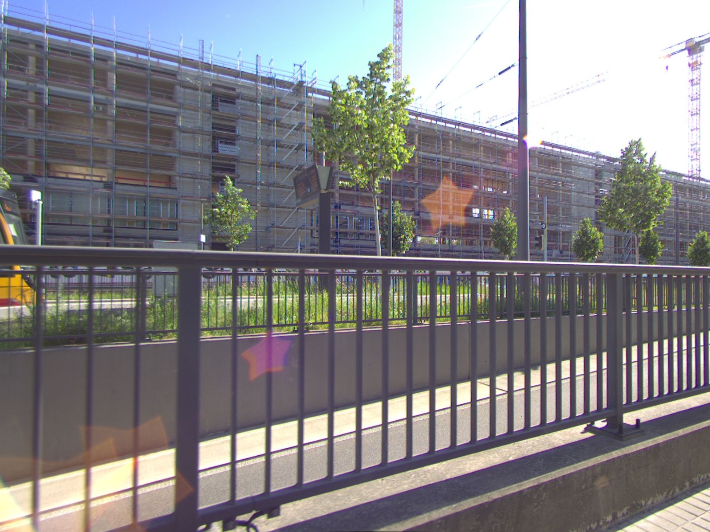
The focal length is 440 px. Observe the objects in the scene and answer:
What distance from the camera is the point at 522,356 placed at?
33.1ft

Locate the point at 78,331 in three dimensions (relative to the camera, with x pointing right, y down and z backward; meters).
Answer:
(-4.03, 0.93, -6.61)

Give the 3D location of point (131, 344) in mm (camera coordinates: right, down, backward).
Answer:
(-3158, 1077, -6374)

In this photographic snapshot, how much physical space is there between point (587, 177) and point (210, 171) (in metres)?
56.9

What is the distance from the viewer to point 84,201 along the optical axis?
126 feet

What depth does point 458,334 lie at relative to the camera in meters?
9.15

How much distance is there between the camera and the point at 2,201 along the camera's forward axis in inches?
469

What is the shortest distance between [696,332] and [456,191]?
57.0 meters

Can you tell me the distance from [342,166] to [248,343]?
15.7ft

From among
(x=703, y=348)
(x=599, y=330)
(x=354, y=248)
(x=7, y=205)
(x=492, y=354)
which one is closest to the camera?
(x=599, y=330)

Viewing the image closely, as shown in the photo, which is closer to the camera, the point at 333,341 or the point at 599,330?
the point at 599,330

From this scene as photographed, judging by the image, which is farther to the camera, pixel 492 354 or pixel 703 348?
pixel 492 354

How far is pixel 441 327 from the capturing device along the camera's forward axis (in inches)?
351

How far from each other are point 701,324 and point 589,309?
1.41m

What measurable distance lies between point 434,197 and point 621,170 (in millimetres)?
39936

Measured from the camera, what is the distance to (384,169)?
9.54 metres

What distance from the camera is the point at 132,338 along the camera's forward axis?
21.1 feet

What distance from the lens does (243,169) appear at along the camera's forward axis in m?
44.4

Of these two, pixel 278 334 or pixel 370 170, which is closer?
pixel 278 334

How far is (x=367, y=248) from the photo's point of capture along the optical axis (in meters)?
49.4

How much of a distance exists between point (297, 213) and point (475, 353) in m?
39.3

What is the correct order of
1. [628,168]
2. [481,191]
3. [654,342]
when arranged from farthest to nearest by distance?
[481,191], [628,168], [654,342]

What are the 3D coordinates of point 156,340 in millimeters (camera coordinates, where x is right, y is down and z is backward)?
(-2902, 1056, -6578)
